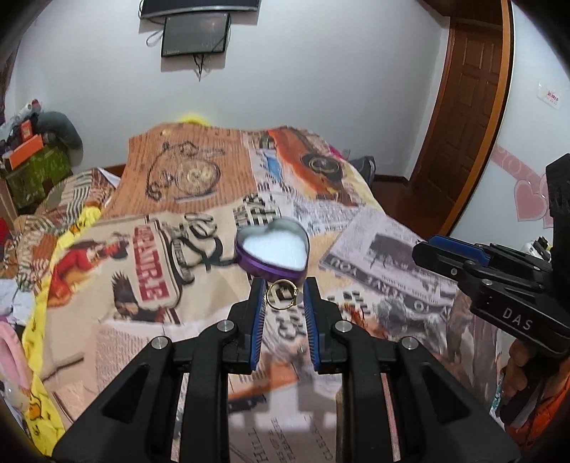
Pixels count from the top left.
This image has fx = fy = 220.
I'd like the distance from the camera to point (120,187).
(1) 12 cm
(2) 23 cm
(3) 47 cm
3
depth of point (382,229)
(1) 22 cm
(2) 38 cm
2
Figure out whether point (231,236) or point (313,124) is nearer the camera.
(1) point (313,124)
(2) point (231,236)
2
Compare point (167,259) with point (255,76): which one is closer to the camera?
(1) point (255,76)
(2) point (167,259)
2
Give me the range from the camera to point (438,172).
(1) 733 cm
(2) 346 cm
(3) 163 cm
3
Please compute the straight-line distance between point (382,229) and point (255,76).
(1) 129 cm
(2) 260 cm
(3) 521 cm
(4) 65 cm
1
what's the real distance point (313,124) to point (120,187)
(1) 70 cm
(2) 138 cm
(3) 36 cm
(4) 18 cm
2
